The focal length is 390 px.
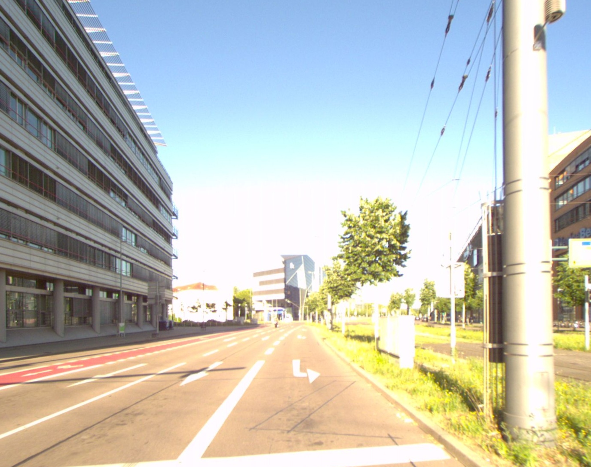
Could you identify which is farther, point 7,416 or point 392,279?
point 392,279

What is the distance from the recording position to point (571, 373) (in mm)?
11640

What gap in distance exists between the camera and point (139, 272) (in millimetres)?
41556

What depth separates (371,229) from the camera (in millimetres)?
14195

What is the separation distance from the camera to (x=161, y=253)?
52.1m

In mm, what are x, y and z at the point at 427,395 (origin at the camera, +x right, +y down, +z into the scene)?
(2370, 2892, 6645)

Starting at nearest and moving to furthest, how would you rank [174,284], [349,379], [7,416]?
[7,416]
[349,379]
[174,284]

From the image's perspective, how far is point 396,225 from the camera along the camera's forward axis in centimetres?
1399

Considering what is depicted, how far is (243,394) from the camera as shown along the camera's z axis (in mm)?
8152

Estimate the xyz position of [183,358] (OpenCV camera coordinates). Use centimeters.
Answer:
(-493, 544, 1637)

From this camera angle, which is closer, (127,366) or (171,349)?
(127,366)

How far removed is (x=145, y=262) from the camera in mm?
43639

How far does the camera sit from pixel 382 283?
1424 centimetres

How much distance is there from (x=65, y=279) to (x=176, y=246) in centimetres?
3535

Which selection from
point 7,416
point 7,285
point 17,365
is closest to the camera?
point 7,416

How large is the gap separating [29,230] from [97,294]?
34.7 ft

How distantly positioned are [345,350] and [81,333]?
73.7ft

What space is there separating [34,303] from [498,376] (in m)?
27.7

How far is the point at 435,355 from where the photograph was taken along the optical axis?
54.8 ft

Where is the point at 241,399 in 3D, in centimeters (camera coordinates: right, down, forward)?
(-112, 341, 756)

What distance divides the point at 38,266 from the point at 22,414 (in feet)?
62.1

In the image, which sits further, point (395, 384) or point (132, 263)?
point (132, 263)

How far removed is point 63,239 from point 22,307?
5247 mm
